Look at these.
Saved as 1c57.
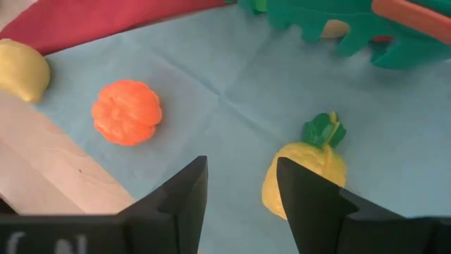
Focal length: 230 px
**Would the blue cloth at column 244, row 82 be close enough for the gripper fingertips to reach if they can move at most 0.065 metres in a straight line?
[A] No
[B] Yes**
A

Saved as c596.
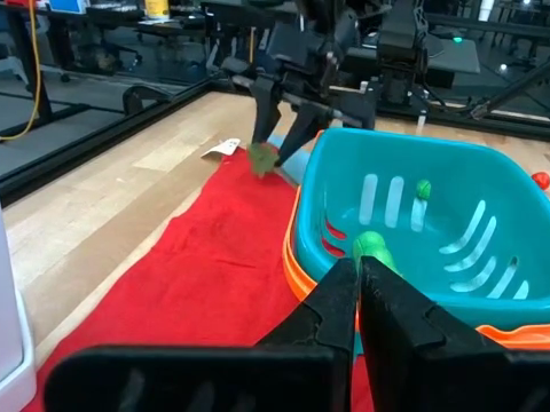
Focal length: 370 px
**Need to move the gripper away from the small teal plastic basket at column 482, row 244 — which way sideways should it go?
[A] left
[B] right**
A

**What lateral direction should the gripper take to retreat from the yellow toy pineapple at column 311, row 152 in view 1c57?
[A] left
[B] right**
A

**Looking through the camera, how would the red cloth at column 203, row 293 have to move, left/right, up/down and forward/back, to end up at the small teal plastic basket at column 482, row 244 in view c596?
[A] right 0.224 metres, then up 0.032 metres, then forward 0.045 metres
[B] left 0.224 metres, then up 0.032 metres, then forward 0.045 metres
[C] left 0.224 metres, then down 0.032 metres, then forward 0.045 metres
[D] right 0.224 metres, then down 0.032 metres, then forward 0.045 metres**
A

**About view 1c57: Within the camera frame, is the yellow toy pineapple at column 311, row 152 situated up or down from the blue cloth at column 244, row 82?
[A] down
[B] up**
A

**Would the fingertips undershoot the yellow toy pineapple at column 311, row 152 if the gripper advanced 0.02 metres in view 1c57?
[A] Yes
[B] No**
A

